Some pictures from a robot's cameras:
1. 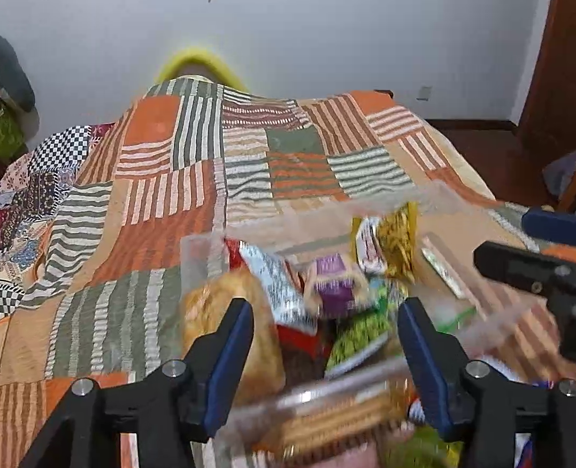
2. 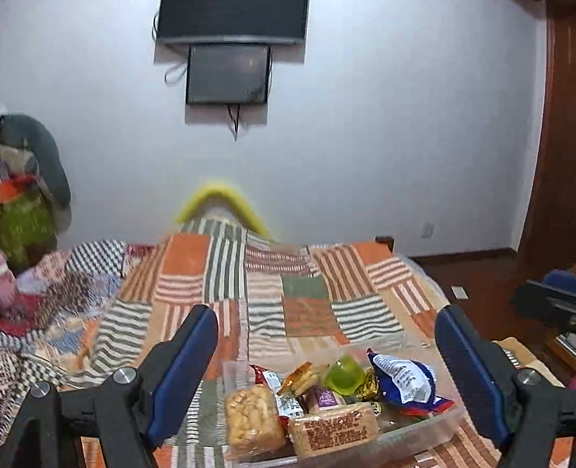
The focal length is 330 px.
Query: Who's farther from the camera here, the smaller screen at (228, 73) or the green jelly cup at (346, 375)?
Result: The smaller screen.
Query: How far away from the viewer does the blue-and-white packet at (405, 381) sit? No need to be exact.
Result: 12 in.
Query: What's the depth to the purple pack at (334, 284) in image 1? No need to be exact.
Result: 8 in.
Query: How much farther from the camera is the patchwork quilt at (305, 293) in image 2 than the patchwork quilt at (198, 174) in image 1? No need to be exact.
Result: 8 in.
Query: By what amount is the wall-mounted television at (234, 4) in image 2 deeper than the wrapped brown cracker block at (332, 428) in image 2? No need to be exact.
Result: 40 in.
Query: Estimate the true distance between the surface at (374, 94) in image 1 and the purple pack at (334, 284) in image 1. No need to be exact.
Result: 26 in.
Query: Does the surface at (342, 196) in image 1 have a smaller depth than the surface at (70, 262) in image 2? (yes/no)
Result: Yes.
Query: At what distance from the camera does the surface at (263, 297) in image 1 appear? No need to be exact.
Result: 7 in.
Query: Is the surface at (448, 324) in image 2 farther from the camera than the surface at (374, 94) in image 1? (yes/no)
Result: No.
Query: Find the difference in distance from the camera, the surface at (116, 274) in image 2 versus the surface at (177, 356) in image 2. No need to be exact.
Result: 35 in.
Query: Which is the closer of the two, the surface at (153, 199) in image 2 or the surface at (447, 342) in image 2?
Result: The surface at (447, 342) in image 2.
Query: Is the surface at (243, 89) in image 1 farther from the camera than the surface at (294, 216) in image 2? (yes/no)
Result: No.
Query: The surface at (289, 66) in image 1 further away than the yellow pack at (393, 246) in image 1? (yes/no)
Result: Yes.
